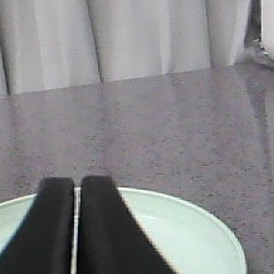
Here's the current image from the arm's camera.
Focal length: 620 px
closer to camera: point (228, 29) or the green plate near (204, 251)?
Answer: the green plate near (204, 251)
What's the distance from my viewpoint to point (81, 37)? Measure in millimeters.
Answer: about 822 millimeters
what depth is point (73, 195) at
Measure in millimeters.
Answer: about 110 millimeters
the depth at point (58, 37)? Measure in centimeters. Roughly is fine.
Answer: about 83 centimeters
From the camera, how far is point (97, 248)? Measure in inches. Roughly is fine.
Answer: about 4 inches
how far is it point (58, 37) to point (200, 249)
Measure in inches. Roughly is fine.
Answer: about 20 inches
